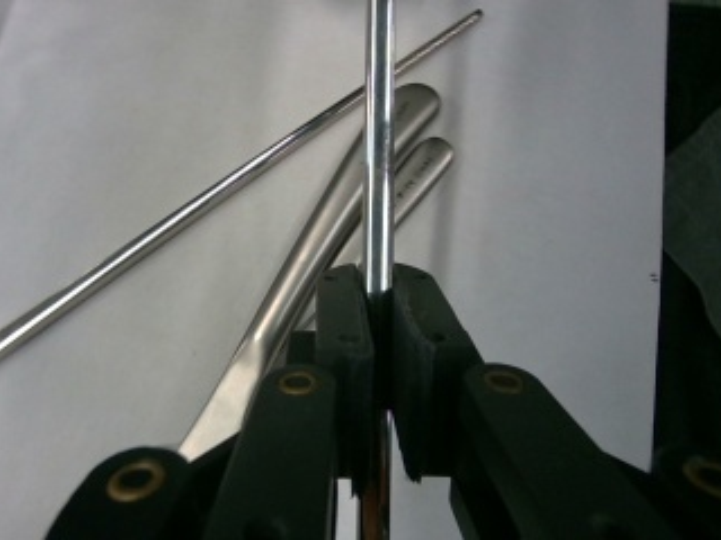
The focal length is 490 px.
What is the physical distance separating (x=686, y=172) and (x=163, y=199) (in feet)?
0.737

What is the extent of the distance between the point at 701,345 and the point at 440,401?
194 millimetres

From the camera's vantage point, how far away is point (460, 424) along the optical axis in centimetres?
7.5

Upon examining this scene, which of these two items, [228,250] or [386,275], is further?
[228,250]

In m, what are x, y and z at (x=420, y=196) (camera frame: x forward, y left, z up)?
(0.166, -0.020, 0.025)

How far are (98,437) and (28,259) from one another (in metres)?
0.066

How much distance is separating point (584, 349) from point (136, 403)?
0.467ft

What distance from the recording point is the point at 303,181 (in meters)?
0.169

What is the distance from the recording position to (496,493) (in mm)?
63

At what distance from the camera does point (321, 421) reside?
0.205ft

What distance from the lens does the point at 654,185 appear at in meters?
0.171

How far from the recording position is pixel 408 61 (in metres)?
0.180

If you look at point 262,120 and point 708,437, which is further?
point 708,437

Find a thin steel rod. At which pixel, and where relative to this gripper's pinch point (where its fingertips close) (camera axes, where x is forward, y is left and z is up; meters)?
(379,136), offset (-0.017, -0.001, 0.034)

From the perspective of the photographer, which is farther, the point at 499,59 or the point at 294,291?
the point at 499,59

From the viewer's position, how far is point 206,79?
177 mm

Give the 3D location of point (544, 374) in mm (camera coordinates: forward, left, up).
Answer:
(155, -57, -33)

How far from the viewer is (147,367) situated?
0.502 feet
